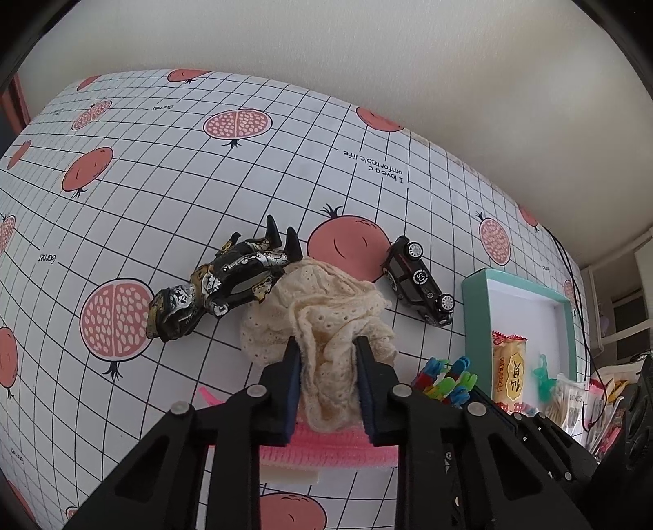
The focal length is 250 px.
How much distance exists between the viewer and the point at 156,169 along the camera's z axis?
6.88 inches

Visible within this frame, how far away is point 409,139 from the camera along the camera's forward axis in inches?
10.91

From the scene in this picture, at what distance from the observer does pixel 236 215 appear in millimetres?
180

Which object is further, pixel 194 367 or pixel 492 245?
pixel 492 245

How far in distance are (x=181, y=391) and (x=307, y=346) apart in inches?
3.66

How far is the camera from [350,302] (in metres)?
0.133

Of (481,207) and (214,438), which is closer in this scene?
(214,438)

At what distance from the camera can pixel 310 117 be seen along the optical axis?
0.245 metres

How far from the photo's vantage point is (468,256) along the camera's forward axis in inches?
9.09

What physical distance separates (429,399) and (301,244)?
5.55 inches

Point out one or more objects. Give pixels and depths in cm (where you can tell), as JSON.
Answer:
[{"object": "cream lace cloth", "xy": [323, 310]}, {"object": "tabletop", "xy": [163, 184], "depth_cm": 17.2}]

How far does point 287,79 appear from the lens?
0.290 meters

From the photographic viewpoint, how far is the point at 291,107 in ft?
0.805

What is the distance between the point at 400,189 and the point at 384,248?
0.256ft

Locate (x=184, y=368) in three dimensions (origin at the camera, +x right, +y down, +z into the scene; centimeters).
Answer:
(-9.0, 5.6, 13.5)

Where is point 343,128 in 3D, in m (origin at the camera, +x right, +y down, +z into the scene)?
(0.021, -0.175, 0.250)

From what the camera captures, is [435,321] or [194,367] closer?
[194,367]
